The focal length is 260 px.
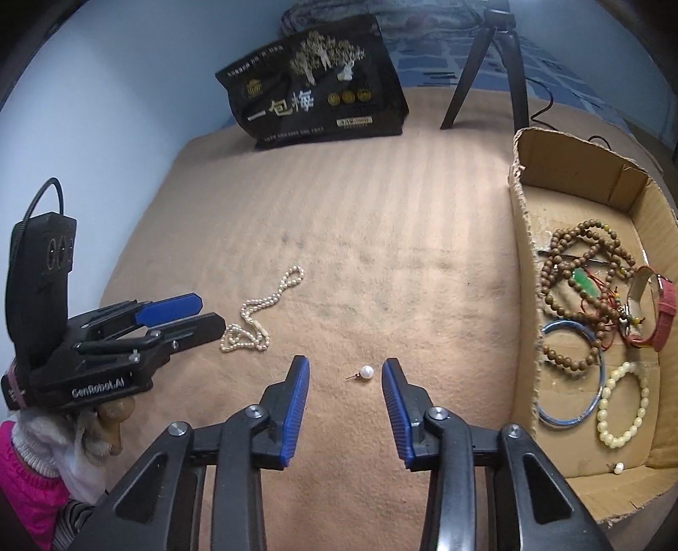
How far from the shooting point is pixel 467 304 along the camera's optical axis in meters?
0.166

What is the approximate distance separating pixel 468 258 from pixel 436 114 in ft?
0.779

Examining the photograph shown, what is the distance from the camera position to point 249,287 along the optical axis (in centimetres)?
23.5

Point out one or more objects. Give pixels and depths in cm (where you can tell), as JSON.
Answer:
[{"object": "pale bracelet", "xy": [609, 407]}, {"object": "cardboard box", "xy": [524, 271]}, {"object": "red-strapped watch", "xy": [661, 314]}, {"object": "pearl earring", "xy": [364, 373], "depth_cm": 16.8}, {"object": "blue bangle", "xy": [551, 416]}]

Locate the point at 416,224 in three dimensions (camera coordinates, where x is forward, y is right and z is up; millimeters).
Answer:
(207, 63, 58)

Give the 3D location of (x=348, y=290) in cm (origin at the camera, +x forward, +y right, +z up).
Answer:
(20.1, 0.6, 0.3)

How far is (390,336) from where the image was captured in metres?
0.175

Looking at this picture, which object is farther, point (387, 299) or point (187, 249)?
point (187, 249)

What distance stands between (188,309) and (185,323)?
0.195 feet

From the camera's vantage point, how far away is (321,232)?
0.771ft

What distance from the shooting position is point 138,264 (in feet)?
1.128

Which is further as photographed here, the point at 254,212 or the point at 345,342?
the point at 254,212

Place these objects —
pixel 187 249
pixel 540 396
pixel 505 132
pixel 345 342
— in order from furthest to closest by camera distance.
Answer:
pixel 187 249
pixel 505 132
pixel 345 342
pixel 540 396

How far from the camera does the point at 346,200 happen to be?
244 millimetres

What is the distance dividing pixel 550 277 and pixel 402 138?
0.228 meters

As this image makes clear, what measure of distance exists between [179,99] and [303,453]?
752mm

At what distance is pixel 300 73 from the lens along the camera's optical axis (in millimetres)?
236

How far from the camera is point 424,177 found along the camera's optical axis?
228mm
